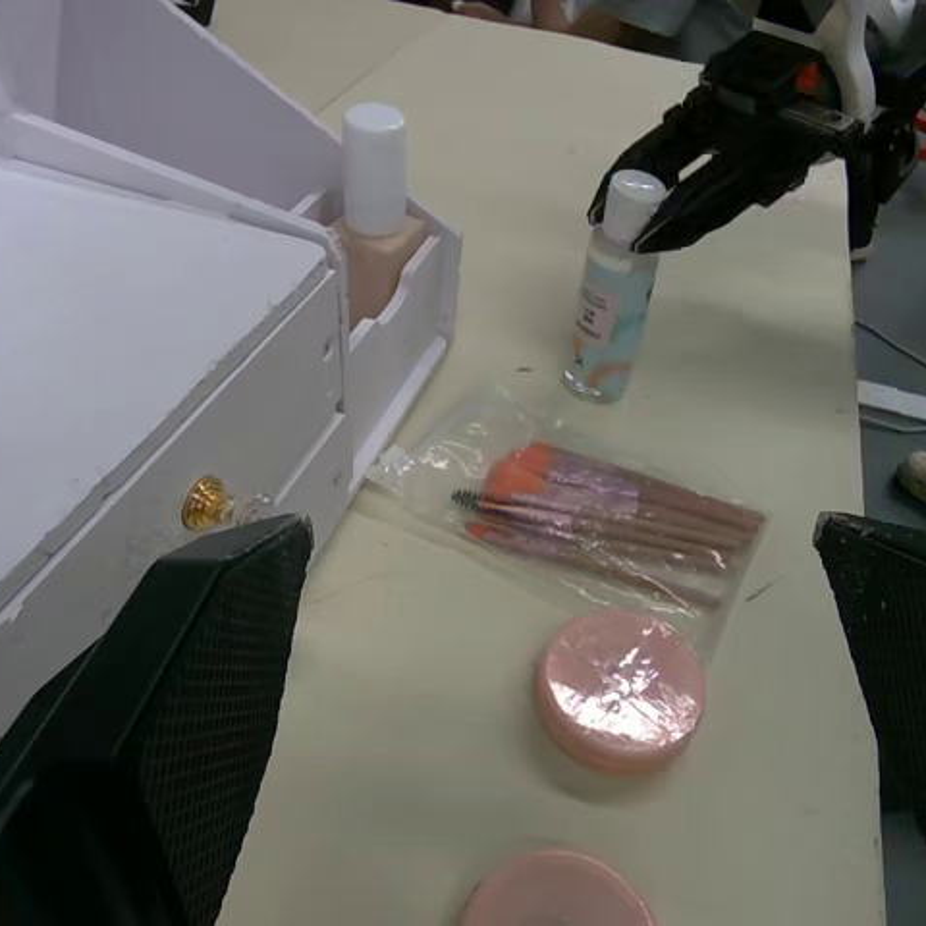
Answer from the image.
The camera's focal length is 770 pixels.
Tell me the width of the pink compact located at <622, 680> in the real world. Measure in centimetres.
5.3 centimetres
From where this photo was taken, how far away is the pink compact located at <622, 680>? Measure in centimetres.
24.5 centimetres
